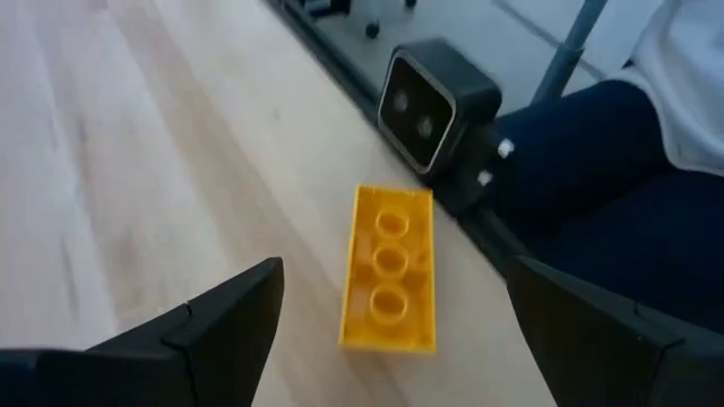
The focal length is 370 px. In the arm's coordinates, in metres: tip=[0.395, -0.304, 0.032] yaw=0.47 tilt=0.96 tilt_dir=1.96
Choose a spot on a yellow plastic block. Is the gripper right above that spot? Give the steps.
Yellow plastic block: at (388, 306)
Spot straight below the gripper: (387, 296)
Offset right in the image ≈ 0.000 m
Offset up in the image ≈ -0.004 m
Image right, in the arm's axes = (cos(yaw), sin(yaw)) = (cos(0.47), sin(0.47)) = (0.892, 0.453)
Image up, in the arm's axes = (-sin(yaw), cos(yaw)) = (-0.453, 0.892)
Move = offset right × image right + offset up × image up = 0.000 × (0.892, 0.453) + (-0.004) × (-0.453, 0.892) = (0.002, -0.004) m
Target = tip + move = (0.395, -0.304) + (0.002, -0.004) = (0.397, -0.308) m
Length of the move = √(0.002² + (-0.004)²) = 0.004 m
Lined up (within 0.02 m)? 0.004 < 0.02, so yes
